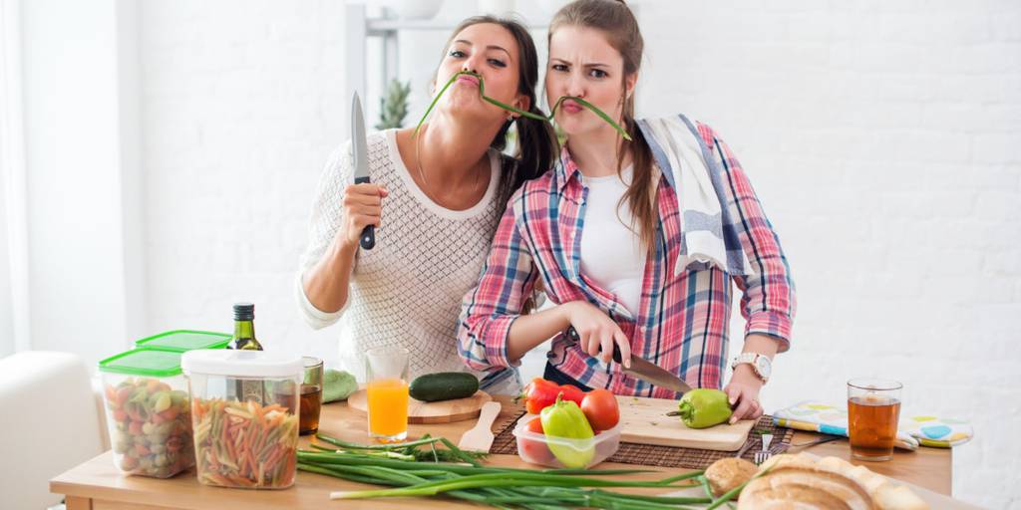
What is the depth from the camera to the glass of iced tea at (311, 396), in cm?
194.1
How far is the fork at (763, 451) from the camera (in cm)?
180.6
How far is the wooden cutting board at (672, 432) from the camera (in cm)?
190.9
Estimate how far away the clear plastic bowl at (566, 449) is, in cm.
175.6
